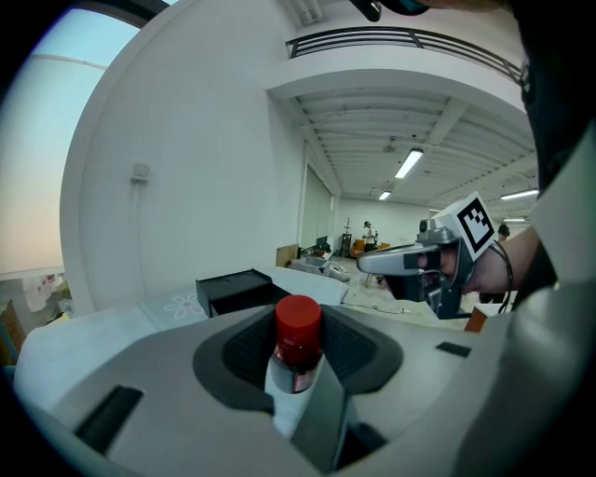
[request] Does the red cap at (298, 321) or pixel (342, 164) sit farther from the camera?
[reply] Pixel (342, 164).
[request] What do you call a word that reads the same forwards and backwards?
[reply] A palindrome
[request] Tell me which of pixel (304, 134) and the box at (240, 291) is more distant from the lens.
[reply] Pixel (304, 134) is deeper.
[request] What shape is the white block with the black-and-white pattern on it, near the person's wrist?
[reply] It is shaped like a cube.
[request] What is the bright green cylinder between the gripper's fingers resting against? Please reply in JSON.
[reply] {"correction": "The cylinder between the fingers is red, not green.", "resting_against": "the dark gripper fingers"}
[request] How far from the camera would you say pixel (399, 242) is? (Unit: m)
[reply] Around 4.30 m.
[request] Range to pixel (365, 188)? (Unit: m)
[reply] About 4.17 m.
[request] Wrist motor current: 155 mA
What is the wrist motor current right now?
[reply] 155 mA
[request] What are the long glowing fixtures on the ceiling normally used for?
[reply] Lighting the room
